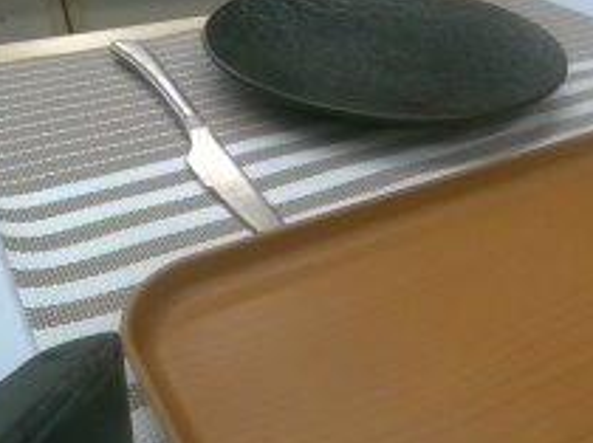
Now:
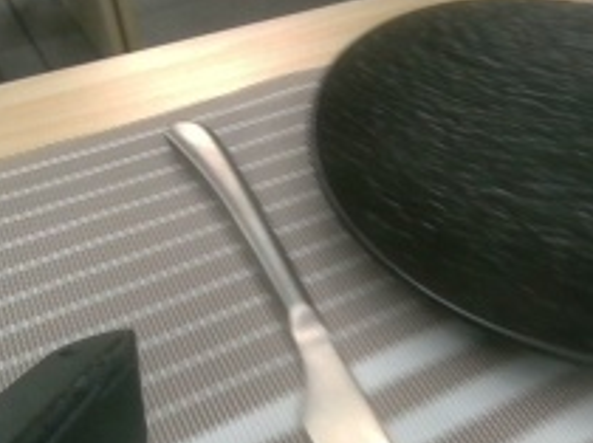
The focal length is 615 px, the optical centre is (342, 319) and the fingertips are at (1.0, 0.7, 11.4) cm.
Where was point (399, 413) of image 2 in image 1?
[251, 162]
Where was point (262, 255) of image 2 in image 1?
[169, 98]
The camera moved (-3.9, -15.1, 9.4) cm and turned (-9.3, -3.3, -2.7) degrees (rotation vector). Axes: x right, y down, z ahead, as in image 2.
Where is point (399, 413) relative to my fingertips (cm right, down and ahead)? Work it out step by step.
Match in image 1: (251, 162)
Lens distortion: small
With the camera's turn undone = (251, 162) rotated by (9.3, 3.3, 2.7) degrees = (293, 48)
Shift in y = 48 - 413 = -365 px
Pixels from centre = 48 - 319 = -271 px
Depth = (focal length * move down - pixels from centre * move ahead) / shift = (615 * (-15.1) - (-271) * 9.4) / (-365) = (-9286.5 - (-2547.4)) / (-365) = -6739.1 / (-365) = 18.5 cm
Right of the camera = (x - centre x) * depth / focal length = (399 - 342) * 18.5 / 615 = 1.7 cm
Down from the camera = (y - centre y) * depth / focal length = (413 - 319) * 18.5 / 615 = 2.8 cm
From the fingertips = (right, down, depth) - fingertips = (1.7, 2.8, 18.5) - (1.0, 0.7, 11.4) = (0.7, 2.1, 7.1) cm
Is that point where the fingertips would close? no
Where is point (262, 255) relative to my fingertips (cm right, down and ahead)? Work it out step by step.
Match in image 1: (169, 98)
Lens distortion: small
With the camera's turn undone = (169, 98) rotated by (9.3, 3.3, 2.7) degrees = (209, -26)
Shift in y = -26 - 255 = -281 px
Pixels from centre = -26 - 319 = -345 px
Depth = (focal length * move down - pixels from centre * move ahead) / shift = (615 * (-15.1) - (-345) * 9.4) / (-281) = (-9286.5 - (-3243)) / (-281) = -6043.5 / (-281) = 21.5 cm
Right of the camera = (x - centre x) * depth / focal length = (262 - 342) * 21.5 / 615 = -2.8 cm
Down from the camera = (y - centre y) * depth / focal length = (255 - 319) * 21.5 / 615 = -2.2 cm
From the fingertips = (right, down, depth) - fingertips = (-2.8, -2.2, 21.5) - (1.0, 0.7, 11.4) = (-3.8, -2.9, 10.1) cm
Is that point where the fingertips would close? no
